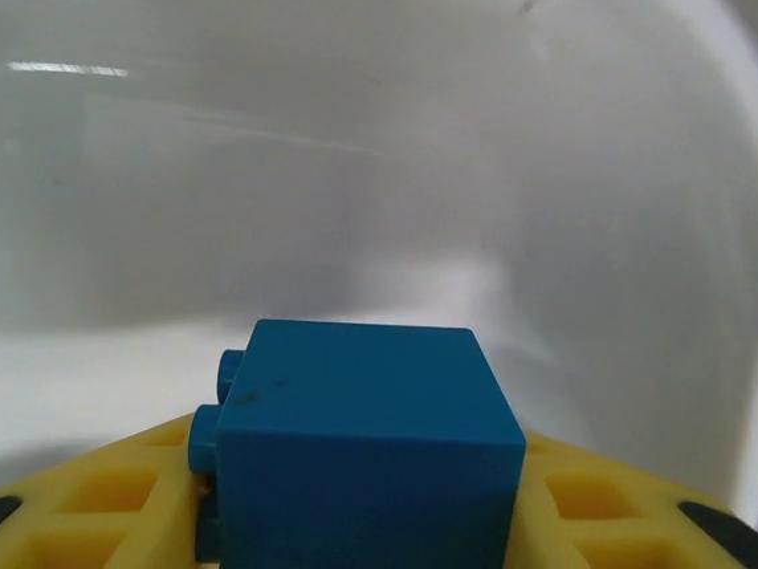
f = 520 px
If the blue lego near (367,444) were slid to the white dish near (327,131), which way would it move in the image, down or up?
Up.

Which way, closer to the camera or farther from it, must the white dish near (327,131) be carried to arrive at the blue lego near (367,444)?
Closer.

